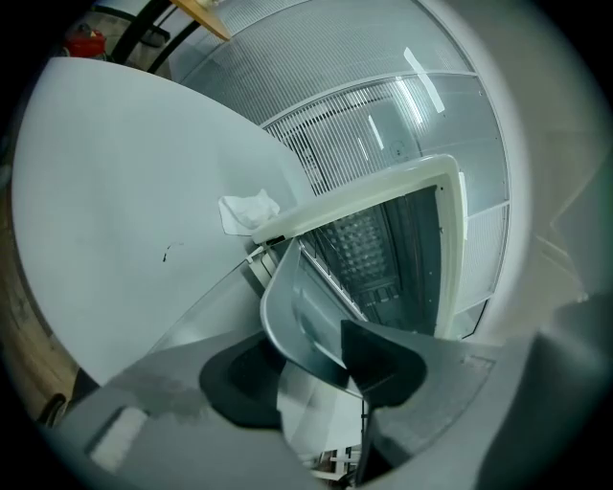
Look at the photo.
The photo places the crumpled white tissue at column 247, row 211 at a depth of 19cm.
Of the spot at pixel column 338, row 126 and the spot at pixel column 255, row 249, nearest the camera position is the spot at pixel column 255, row 249.
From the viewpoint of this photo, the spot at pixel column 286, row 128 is 75cm away.
